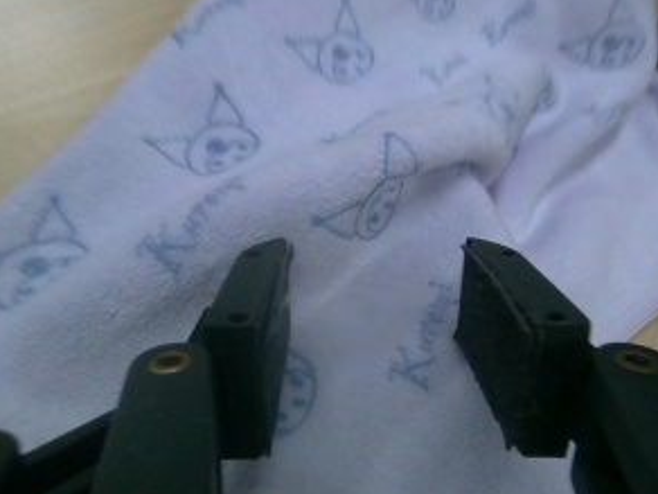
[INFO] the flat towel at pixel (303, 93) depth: 15.8 cm
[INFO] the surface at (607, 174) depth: 18.0 cm
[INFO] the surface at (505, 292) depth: 8.1 cm
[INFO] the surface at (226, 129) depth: 13.8 cm
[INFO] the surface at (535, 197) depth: 16.4 cm
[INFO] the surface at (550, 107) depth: 18.1 cm
